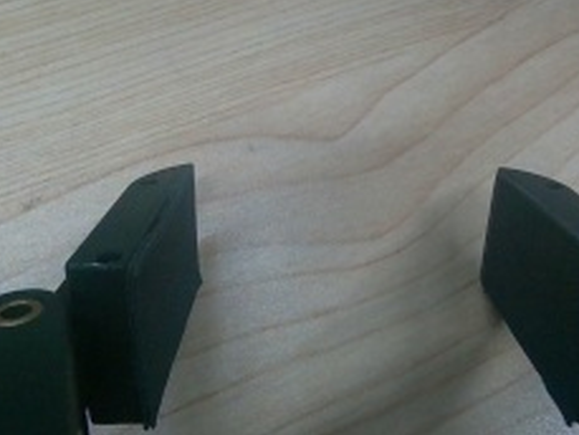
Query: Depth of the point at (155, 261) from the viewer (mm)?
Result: 74 mm
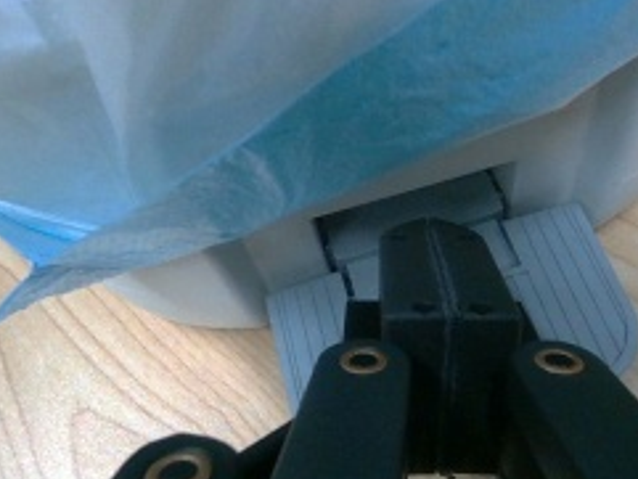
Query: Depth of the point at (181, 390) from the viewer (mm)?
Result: 130 mm
